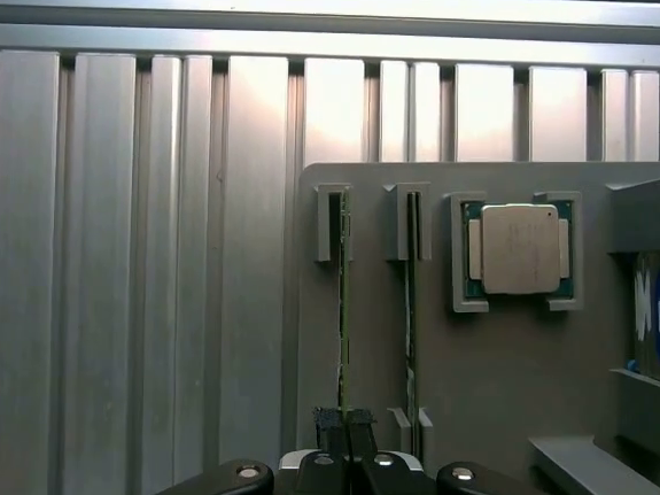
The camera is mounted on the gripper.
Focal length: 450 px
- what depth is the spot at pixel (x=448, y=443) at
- Close to 8.9 in.
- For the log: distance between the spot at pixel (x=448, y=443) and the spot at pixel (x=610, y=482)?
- I get 2.7 in.
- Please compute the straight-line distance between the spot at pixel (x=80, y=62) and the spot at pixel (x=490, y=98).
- Somewhere around 8.5 in.
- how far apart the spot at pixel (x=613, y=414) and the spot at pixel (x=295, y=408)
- About 6.4 in, straight-line.
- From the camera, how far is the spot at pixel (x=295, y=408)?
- 9.1 in, roughly.
